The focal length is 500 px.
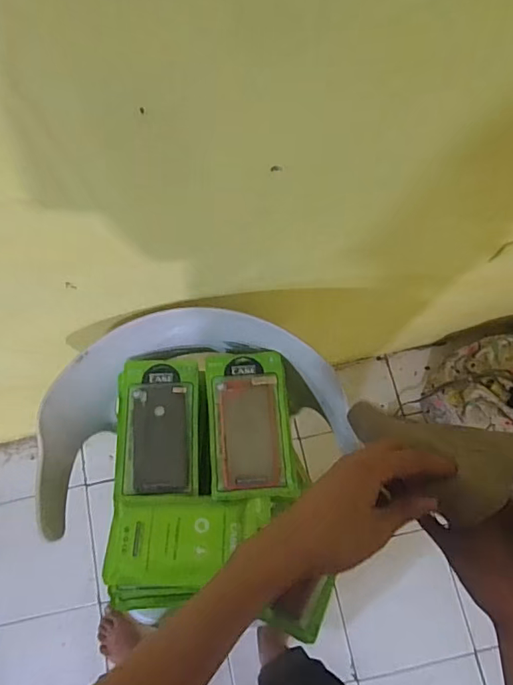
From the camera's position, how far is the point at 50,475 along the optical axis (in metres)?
0.73

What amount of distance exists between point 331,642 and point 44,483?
884mm

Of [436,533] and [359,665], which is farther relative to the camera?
[359,665]

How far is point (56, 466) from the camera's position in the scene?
73.3cm

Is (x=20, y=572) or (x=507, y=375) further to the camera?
(x=20, y=572)

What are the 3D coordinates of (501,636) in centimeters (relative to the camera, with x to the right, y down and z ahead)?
(19.8, 23.7, 40.4)

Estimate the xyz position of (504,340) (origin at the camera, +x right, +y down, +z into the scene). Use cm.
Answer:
(60.4, -0.4, 121.9)

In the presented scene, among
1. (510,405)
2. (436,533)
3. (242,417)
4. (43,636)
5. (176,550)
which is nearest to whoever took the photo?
(436,533)

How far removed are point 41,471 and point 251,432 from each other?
307mm

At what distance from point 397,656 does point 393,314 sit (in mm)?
789

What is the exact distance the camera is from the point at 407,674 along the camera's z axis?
3.722 ft

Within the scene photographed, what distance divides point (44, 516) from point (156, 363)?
270mm

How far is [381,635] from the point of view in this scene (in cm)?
117.8

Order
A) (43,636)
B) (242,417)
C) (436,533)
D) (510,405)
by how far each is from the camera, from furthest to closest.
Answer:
(43,636) → (510,405) → (242,417) → (436,533)

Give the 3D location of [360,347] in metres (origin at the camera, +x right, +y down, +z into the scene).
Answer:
(0.248, 0.012, 1.193)

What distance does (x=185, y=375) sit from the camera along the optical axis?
766 mm

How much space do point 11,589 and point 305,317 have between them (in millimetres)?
1022

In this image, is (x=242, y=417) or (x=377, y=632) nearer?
(x=242, y=417)

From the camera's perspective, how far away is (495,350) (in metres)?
1.21

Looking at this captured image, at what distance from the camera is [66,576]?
1.30m

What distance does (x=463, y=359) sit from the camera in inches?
49.31

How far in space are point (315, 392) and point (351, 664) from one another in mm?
847

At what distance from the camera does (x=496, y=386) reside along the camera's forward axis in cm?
115.7
